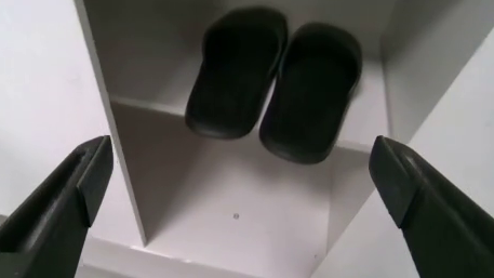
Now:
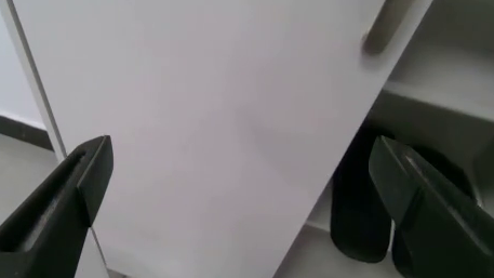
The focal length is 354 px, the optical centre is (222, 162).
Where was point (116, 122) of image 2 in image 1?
out of view
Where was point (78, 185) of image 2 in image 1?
on the gripper
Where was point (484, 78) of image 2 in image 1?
out of view
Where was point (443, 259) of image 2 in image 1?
on the gripper
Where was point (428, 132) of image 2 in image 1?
[321, 1]
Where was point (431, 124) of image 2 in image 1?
out of view
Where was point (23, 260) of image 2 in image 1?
on the gripper
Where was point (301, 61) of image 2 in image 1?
out of view
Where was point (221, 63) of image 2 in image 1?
out of view
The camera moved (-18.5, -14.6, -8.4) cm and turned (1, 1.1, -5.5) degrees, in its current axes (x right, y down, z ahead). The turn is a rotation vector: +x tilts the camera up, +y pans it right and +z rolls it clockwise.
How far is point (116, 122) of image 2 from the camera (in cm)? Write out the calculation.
In image 1: out of view, so can't triangulate
Depth ≈ 33.3 cm
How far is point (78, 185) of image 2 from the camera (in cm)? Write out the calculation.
In image 1: it moves with the camera, so can't triangulate
Depth ≈ 10.1 cm
